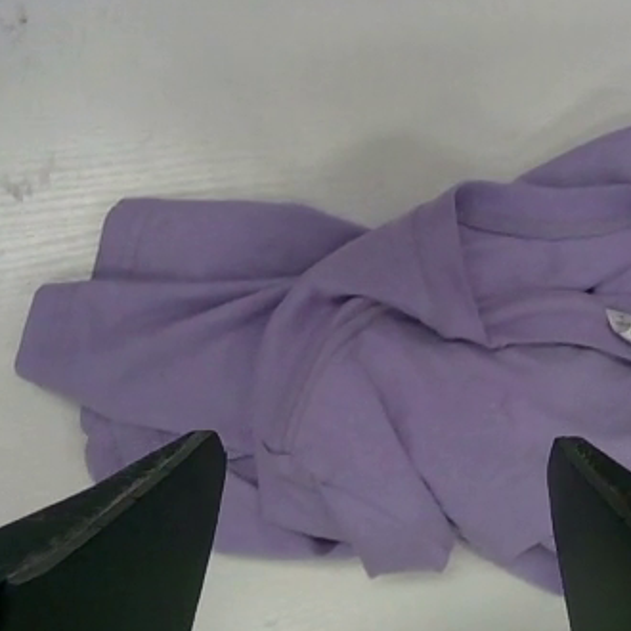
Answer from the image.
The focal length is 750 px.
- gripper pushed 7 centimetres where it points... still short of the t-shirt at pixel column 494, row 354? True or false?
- True.
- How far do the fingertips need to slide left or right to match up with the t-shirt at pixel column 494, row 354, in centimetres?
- Right by 4.4 centimetres.
